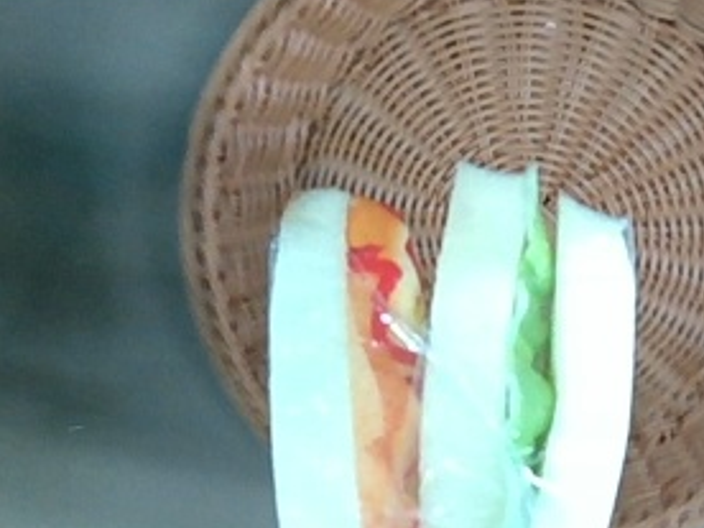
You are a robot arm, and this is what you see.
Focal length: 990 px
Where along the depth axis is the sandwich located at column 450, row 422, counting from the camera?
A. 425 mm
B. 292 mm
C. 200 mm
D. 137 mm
D

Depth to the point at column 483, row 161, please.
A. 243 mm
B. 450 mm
B

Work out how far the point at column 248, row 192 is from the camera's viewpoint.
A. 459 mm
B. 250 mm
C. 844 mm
A

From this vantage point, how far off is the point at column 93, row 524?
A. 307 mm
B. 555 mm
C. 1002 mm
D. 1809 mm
B

